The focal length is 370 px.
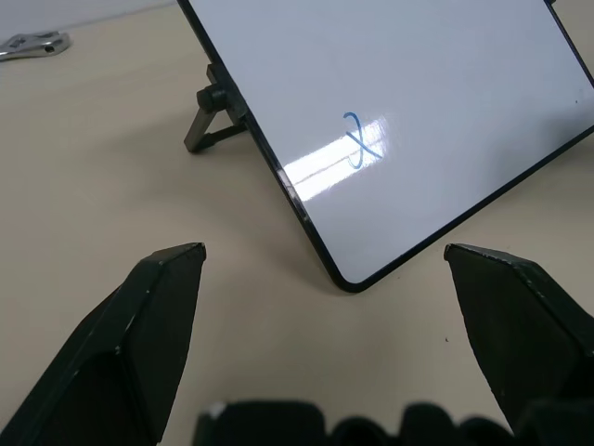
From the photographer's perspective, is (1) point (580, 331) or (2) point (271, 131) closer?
(1) point (580, 331)

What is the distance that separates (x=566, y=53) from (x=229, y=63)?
10.54 inches

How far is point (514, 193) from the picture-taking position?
0.802 feet

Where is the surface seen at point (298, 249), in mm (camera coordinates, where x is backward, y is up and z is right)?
(-215, -14, 1)

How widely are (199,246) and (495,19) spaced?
0.940 ft

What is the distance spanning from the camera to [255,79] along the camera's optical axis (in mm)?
199

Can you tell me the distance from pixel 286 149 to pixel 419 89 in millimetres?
102

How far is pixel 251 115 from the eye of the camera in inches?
7.71

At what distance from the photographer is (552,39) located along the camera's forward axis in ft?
0.922

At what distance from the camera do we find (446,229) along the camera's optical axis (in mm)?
221

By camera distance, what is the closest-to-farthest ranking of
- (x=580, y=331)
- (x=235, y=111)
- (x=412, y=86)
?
(x=580, y=331) → (x=235, y=111) → (x=412, y=86)

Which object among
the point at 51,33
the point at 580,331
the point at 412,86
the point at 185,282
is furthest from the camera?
the point at 51,33

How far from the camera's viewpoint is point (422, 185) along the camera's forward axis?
22.2cm

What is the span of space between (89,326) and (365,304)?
0.492 feet

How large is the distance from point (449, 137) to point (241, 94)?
0.135m

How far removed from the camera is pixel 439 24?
9.76 inches

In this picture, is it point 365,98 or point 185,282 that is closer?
point 185,282

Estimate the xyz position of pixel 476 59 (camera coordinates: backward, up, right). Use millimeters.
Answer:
(-253, 116, 126)

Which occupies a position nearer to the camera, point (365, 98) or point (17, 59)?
point (365, 98)

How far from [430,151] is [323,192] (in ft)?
0.258

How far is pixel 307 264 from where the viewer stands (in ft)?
0.682

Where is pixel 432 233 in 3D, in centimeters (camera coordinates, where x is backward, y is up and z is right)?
(-21.7, -0.5, 8.1)

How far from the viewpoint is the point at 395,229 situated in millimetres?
211
